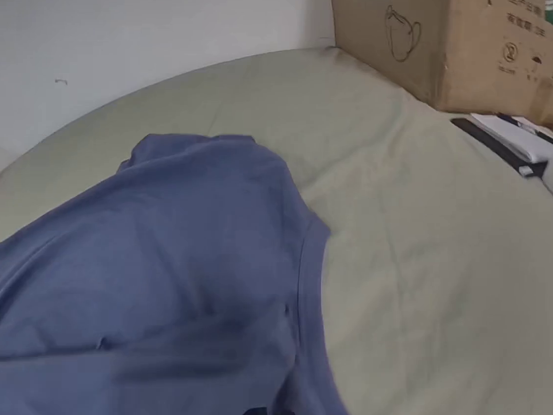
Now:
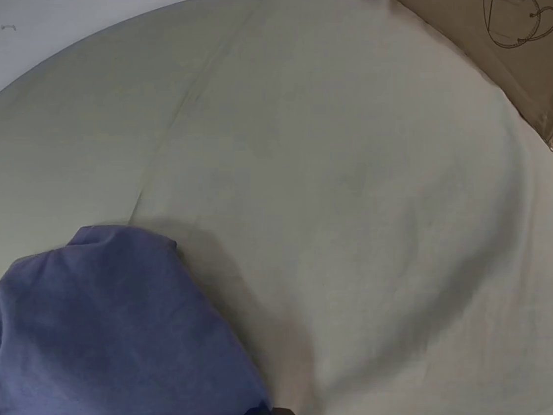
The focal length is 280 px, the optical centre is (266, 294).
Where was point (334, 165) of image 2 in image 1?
[289, 130]
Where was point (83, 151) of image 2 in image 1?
hidden
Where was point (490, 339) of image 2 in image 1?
[371, 168]
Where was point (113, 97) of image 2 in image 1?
[169, 122]
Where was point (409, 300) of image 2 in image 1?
[324, 160]
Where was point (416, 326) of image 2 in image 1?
[328, 166]
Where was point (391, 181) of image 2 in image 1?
[316, 130]
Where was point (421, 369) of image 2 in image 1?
[333, 178]
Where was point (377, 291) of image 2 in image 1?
[308, 159]
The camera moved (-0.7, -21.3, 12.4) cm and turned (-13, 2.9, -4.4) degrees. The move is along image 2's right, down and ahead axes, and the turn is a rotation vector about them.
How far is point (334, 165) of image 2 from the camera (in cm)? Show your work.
Match in image 1: (289, 130)
Lens distortion: too large to triangulate
Depth ≈ 16.2 cm
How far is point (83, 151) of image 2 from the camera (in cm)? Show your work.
Match in image 1: hidden, so can't triangulate
Depth ≈ 19.6 cm
